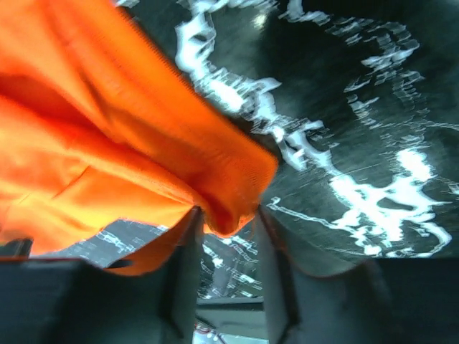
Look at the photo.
Locate the orange cloth and estimate the distance from the camera (centimetres). <86, 129>, 15.2cm
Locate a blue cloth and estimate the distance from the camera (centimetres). Not visible
